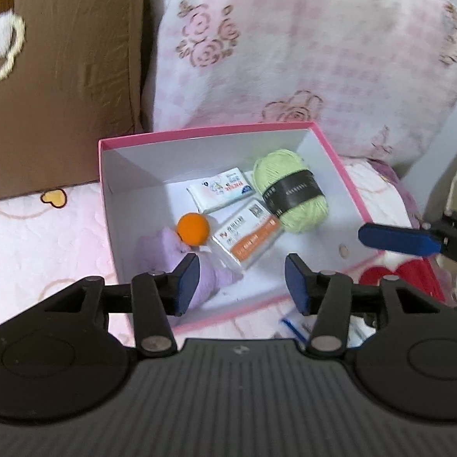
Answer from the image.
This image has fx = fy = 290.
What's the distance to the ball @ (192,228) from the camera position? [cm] 33.7 cm
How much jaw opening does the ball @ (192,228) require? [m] 0.041 m
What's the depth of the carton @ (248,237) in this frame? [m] 0.353 m
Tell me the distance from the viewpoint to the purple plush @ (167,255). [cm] 31.2 cm
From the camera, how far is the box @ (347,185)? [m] 0.354 m
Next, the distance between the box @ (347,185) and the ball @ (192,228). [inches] 7.9 in
